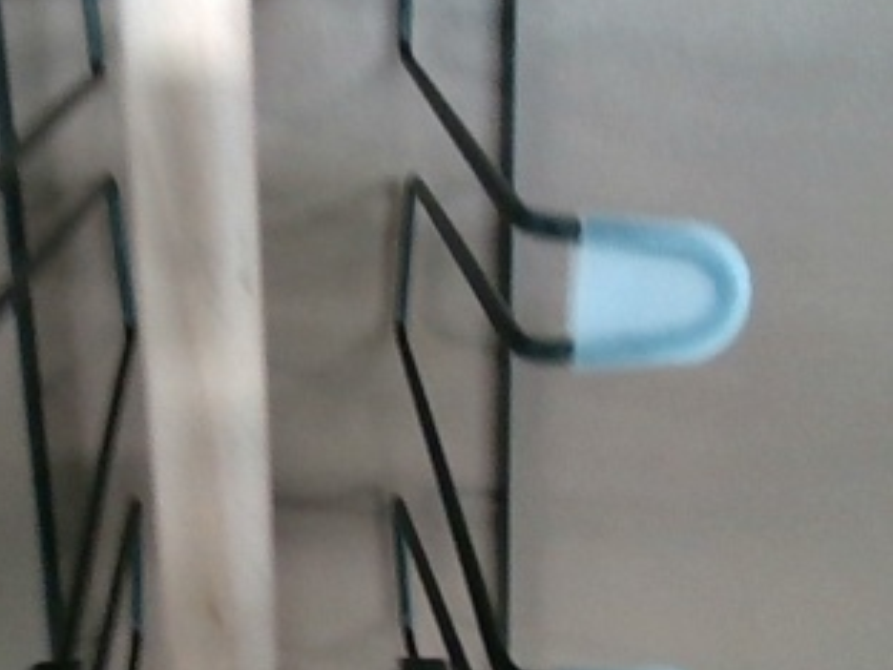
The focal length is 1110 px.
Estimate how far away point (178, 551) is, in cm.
15.9
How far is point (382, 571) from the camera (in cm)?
32.2
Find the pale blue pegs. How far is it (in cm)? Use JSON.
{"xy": [654, 296], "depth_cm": 16.1}
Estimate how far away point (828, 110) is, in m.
0.287
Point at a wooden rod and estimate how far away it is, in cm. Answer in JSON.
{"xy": [196, 319], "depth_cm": 15.0}
